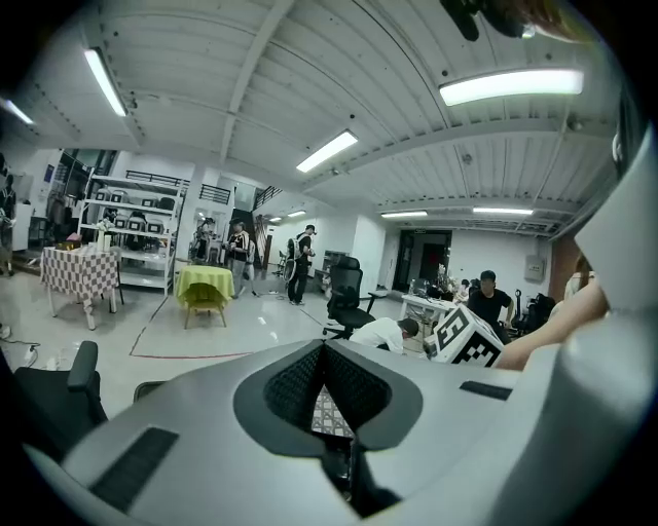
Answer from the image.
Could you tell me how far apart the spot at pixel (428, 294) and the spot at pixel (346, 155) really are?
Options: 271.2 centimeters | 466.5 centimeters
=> 271.2 centimeters
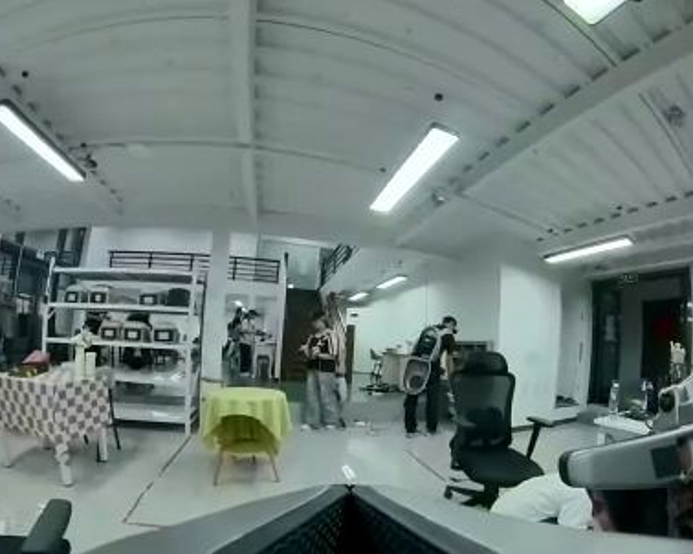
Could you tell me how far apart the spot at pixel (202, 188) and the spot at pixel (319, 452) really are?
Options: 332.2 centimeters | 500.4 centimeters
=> 332.2 centimeters
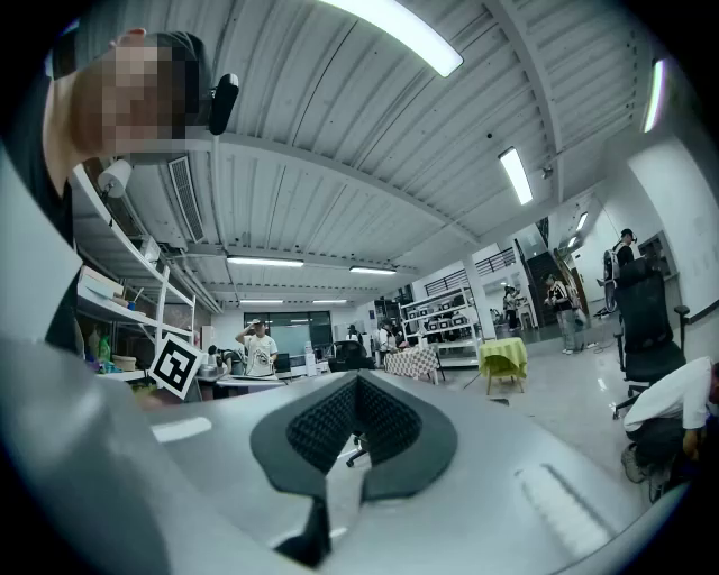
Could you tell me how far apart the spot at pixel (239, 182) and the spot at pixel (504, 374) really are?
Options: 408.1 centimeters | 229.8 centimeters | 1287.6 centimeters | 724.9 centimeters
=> 408.1 centimeters
